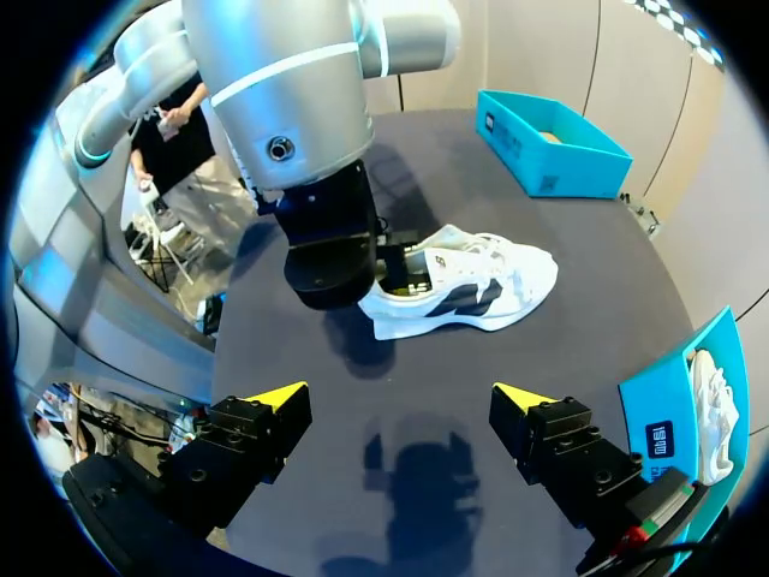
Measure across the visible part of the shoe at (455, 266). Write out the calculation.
Real size ~ 12.6 cm
Edges: (452, 224), (461, 323)
Apparent size = sqrt((461 - 452)**2 + (323 - 224)**2) = 99 px
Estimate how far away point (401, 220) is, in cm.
45.3
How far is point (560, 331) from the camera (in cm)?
32.2
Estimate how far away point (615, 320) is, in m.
0.315
